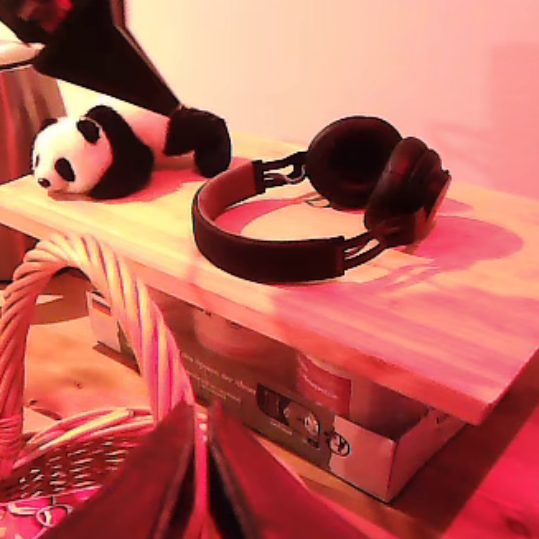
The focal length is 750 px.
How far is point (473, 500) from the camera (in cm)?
52.1
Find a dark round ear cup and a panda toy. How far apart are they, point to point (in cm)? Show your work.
Dark round ear cup: at (350, 152), depth ≈ 60.0 cm
Panda toy: at (101, 155), depth ≈ 64.9 cm
Gap in the image plane ≈ 20.5 cm
Depth gap = 64.9 - 60.0 = 4.9 cm
Total distance = √(gap in the image plane² + depth gap²) = √(20.5² + 4.9²) = 21.1 cm
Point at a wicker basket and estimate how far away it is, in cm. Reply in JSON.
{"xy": [74, 454], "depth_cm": 40.6}
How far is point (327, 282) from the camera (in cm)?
50.9
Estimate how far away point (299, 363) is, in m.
0.53
